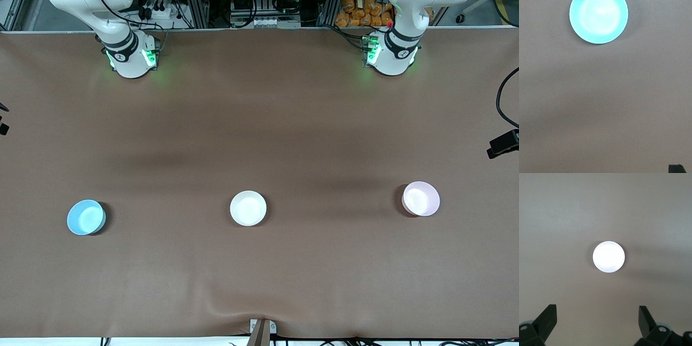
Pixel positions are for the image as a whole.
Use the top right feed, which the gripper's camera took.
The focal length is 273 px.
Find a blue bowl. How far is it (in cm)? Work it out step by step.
Location: (598, 14)
Edges: (569, 14), (628, 14)
Apparent size = 628 − 569 = 59 px
Physical size ≈ 12.5 cm
Depth = focal length × physical size / apparent size = 273 × 12.5 / 59 = 57.8 cm
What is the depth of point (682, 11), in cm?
59.7
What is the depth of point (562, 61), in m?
0.622
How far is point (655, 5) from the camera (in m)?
0.597
